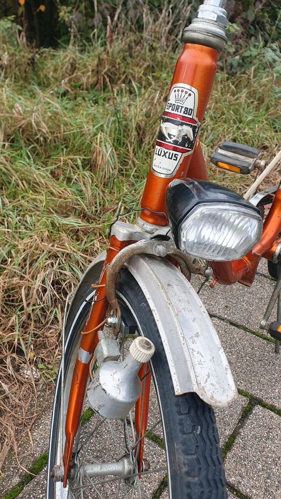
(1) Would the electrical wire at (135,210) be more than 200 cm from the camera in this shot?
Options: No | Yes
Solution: No
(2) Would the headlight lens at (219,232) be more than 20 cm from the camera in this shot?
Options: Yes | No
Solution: Yes
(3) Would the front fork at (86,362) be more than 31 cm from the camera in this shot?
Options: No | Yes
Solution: Yes
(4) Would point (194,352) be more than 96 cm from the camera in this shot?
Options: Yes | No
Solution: No
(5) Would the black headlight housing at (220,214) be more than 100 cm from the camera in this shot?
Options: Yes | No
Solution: No
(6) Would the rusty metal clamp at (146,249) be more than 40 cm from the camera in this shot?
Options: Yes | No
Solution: Yes
